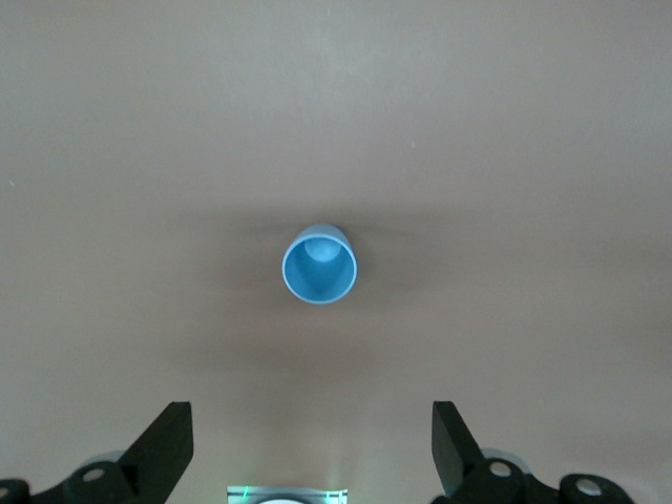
For this image, is the camera closer to pixel (35, 370) or not, when compared with pixel (72, 182)?
No
400 millimeters: is pixel (80, 446) farther than that from the camera?
Yes
Checking: how far is pixel (112, 276) from my camera right now?
~542 millimeters
Next: pixel (350, 101) or pixel (383, 340), which is closer to the camera?
Pixel (350, 101)
Give the depth of pixel (459, 294) relative to the camera.
~556 millimeters
What is the direct line distance between pixel (350, 101) and pixel (35, 370)?
~586 millimeters
How distant is pixel (459, 294) from pixel (383, 340)?
~124 millimeters
